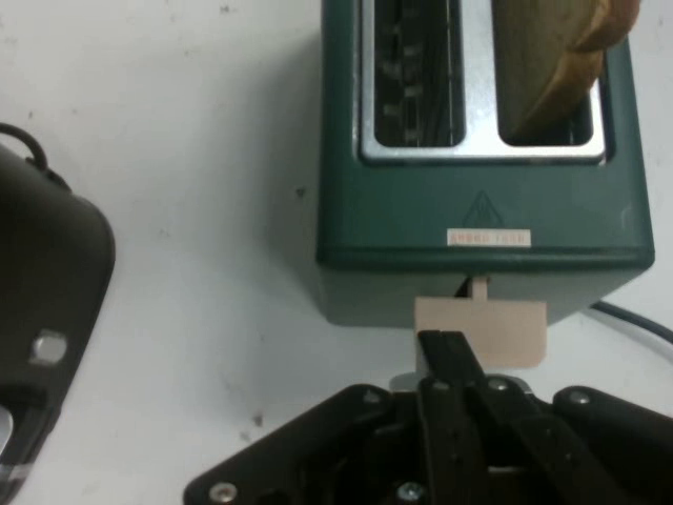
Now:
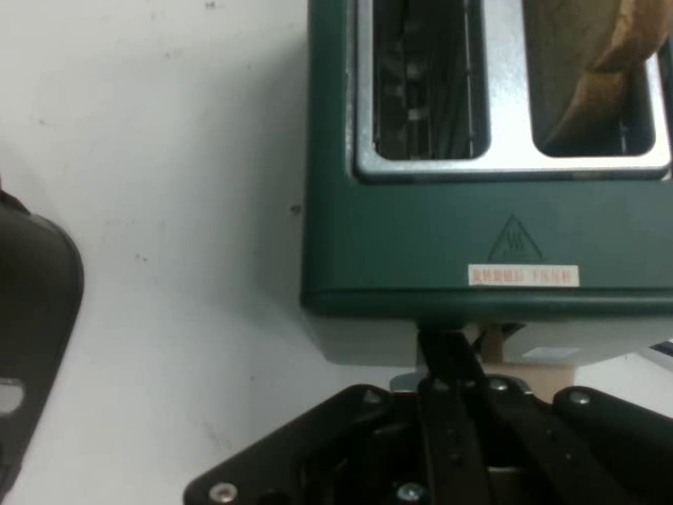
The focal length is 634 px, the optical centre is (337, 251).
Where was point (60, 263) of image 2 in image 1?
[95, 235]
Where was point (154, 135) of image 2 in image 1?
[175, 124]
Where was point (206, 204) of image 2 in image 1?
[222, 186]
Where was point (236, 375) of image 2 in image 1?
[248, 333]
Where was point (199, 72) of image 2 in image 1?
[215, 69]
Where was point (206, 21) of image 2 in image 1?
[221, 24]
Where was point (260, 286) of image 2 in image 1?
[269, 258]
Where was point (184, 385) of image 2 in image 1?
[204, 341]
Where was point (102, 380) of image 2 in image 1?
[132, 336]
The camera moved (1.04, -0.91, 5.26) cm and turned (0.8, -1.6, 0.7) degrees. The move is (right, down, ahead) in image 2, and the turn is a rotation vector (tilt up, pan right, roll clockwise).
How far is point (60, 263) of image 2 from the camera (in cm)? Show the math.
In image 1: (95, 235)
Lens distortion: small
Without the rotation = (95, 235) rotated by (-0.8, 1.6, -0.7) degrees = (115, 247)
Shift in x = 115 − 60 = 55 px
Pixels from centre = 115 − 337 = -222 px
Depth = (focal length × move right − pixels from centre × move ahead) ÷ shift = (634 × 1.04 − (-222) × 5.26) ÷ 55 = (659.36 − (-1167.72)) ÷ 55 = 1827.08 ÷ 55 = 33.2 cm
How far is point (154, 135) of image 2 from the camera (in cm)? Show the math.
In image 1: (175, 124)
Lens distortion: small
Without the rotation = (175, 124) rotated by (-0.8, 1.6, -0.7) degrees = (193, 136)
Shift in x = 193 − 154 = 39 px
Pixels from centre = 193 − 337 = -144 px
Depth = (focal length × move right − pixels from centre × move ahead) ÷ shift = (634 × 1.04 − (-144) × 5.26) ÷ 39 = (659.36 − (-757.44)) ÷ 39 = 1416.8 ÷ 39 = 36.3 cm
